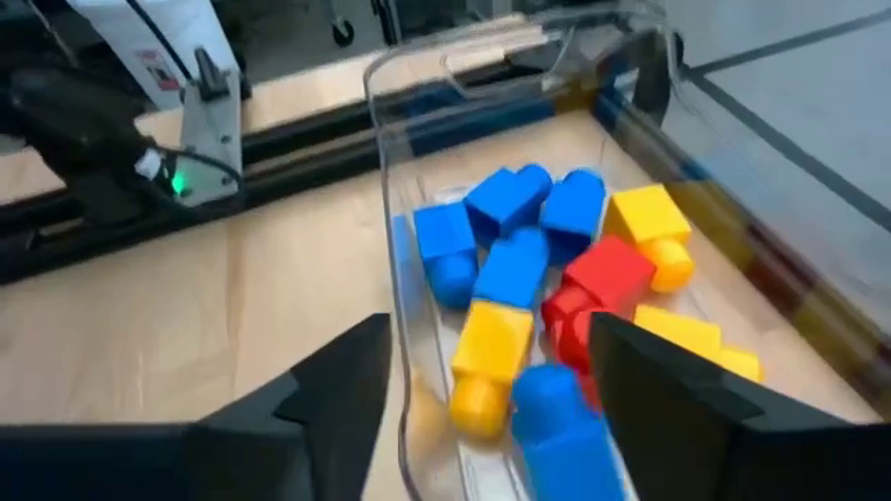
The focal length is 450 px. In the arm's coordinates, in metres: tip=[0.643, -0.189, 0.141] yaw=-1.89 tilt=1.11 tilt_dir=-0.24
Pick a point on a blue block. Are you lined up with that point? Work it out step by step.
Blue block: at (564, 434)
Where the gripper would land if lowered vertically: (514, 485)
Gap right in the picture ≈ 0.021 m
Gap up in the picture ≈ 0.003 m
Picture right, in the arm's axes = (cos(yaw), sin(yaw)) = (cos(-1.89), sin(-1.89)) = (-0.314, -0.949)
Picture up, in the arm's axes = (-sin(yaw), cos(yaw)) = (0.949, -0.314)
Move = gap right × picture right + gap up × picture up = 0.021 × (-0.314, -0.949) + 0.003 × (0.949, -0.314) = (-0.004, -0.021) m
New position = tip + move = (0.643, -0.189) + (-0.004, -0.021) = (0.639, -0.210) m
Length of the move = √((-0.004)² + (-0.021)²) = 0.021 m
Lined up (within 0.02 m)? 0.021 ≥ 0.02, so no
